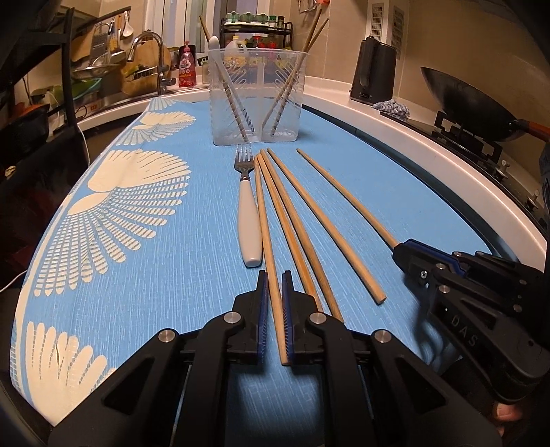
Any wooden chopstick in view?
Yes
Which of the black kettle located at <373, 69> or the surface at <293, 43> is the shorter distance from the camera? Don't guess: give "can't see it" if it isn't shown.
Between the black kettle located at <373, 69> and the surface at <293, 43>, the one more in the foreground is the black kettle located at <373, 69>.
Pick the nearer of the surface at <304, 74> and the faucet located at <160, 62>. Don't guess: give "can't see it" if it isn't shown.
Of the surface at <304, 74> and the faucet located at <160, 62>, nearest the camera position is the surface at <304, 74>.
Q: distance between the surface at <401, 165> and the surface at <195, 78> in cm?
As the crow flies, the surface at <401, 165> to the surface at <195, 78> is 114.5 cm.
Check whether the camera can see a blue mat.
Yes
